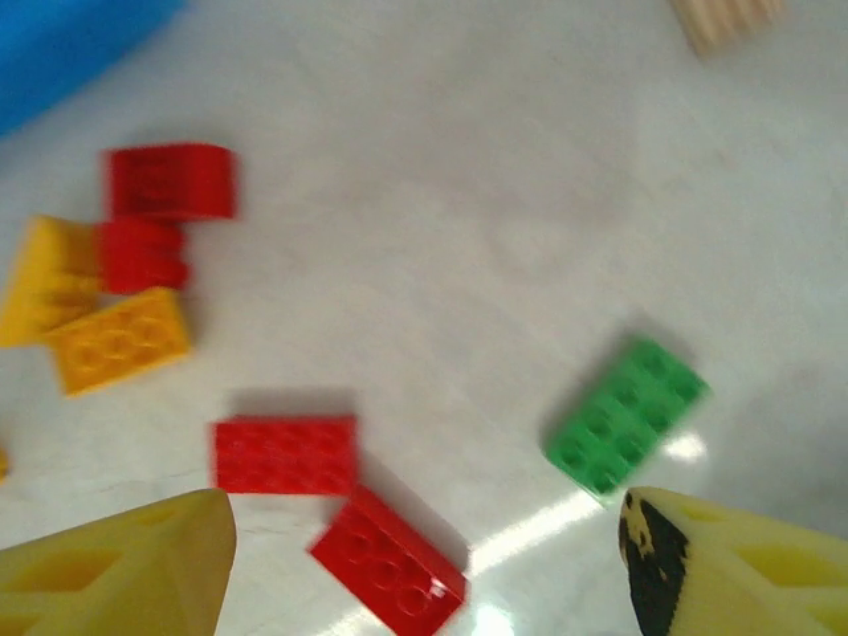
Which side of the green lego at pixel (599, 443) would you tap to send it away from the middle of the picture, right or left? left
If the orange lego at pixel (134, 337) were nudged slightly to the left in the image, would the gap between it and the red lego at pixel (378, 557) in the photo shrink? no
Which direction, left or right in the image, do you nudge the orange lego at pixel (134, 337) to move it farther from the green lego at pixel (599, 443)? left
